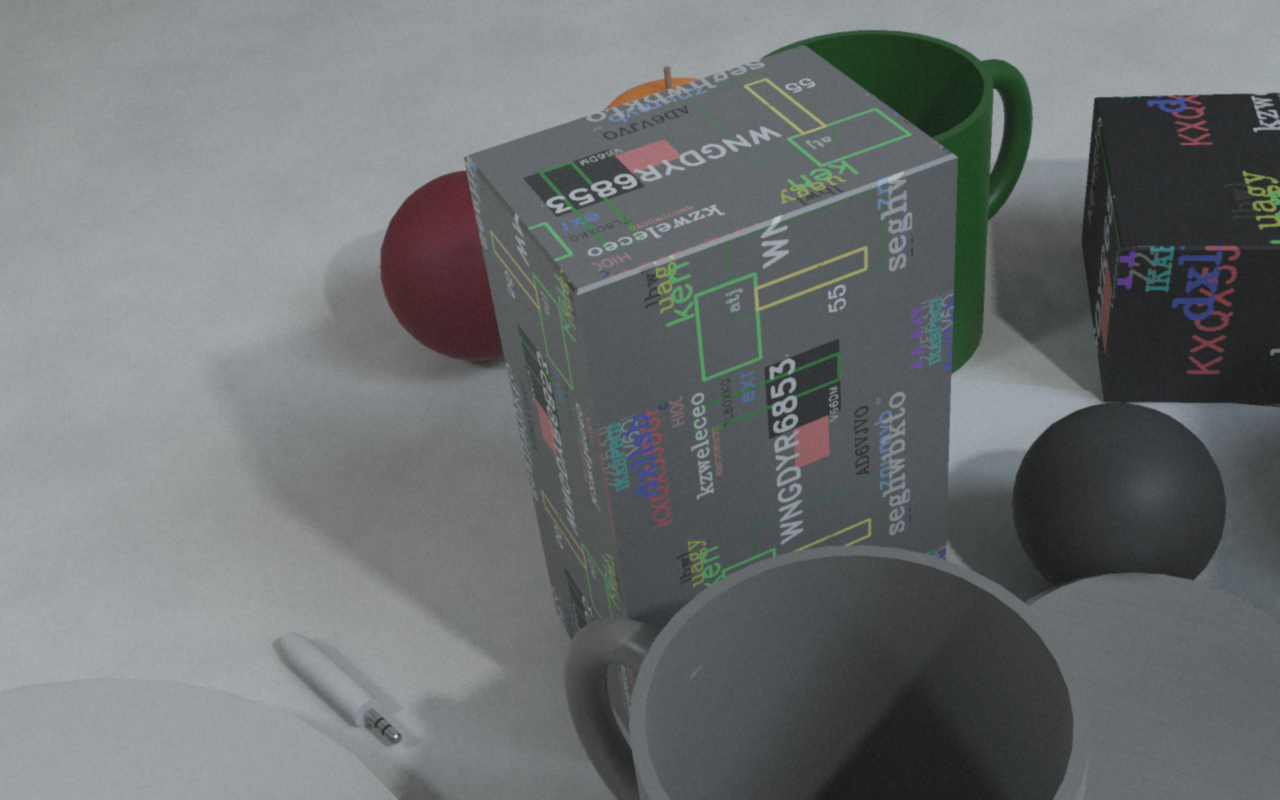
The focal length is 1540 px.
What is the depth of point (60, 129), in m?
0.735
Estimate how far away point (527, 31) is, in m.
0.764
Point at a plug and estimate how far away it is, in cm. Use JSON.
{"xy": [337, 684], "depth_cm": 43.6}
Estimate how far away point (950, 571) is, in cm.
31.5
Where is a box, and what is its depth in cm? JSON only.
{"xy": [723, 332], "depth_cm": 33.4}
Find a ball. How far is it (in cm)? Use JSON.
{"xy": [1118, 496], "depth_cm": 40.2}
